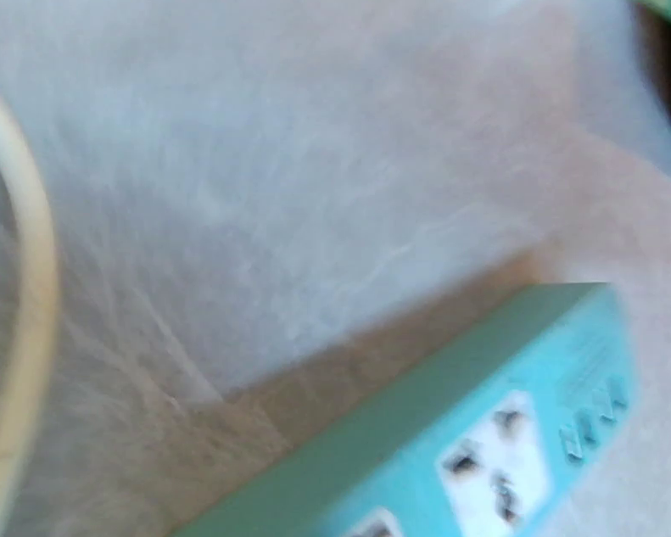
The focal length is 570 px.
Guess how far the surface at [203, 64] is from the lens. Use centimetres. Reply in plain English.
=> Relative to the camera, the surface at [203, 64] sits at a depth of 12.4 centimetres.
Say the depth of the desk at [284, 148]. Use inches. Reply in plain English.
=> The desk at [284, 148] lies at roughly 5.3 inches from the camera.
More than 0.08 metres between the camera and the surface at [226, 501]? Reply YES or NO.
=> YES
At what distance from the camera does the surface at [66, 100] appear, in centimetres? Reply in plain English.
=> From the lens, the surface at [66, 100] is about 10.5 centimetres away.
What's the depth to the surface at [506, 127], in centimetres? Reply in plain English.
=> Seen from the camera, the surface at [506, 127] lies at a depth of 18.6 centimetres.
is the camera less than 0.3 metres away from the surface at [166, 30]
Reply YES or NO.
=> YES
